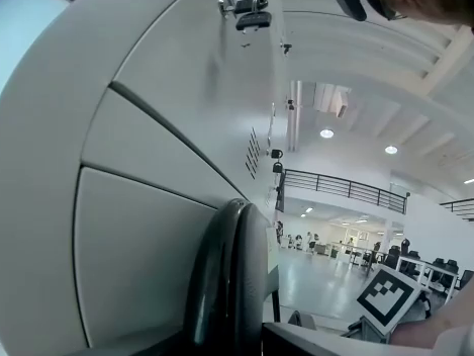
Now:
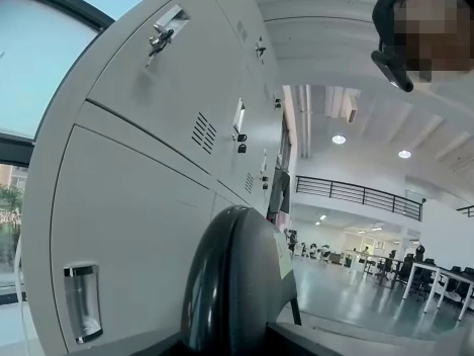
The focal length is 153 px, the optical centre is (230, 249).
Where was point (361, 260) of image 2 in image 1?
[347, 251]
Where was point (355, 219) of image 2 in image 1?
[340, 212]
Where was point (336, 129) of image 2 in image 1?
[324, 123]
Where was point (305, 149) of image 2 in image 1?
[293, 142]
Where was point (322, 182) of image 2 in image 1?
[309, 175]
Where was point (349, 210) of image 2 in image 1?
[335, 204]
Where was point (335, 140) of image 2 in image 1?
[323, 134]
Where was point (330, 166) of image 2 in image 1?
[317, 159]
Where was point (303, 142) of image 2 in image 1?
[291, 135]
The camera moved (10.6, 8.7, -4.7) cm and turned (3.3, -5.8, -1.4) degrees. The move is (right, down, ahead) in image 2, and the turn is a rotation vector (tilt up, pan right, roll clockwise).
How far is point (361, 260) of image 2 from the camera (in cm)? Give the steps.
Same point in image 1: (347, 251)
Lens distortion: too large to triangulate
Estimated depth ≈ 495.5 cm
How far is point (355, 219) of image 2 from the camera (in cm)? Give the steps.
Same point in image 1: (340, 212)
Lens distortion: too large to triangulate
Estimated depth ≈ 581.0 cm
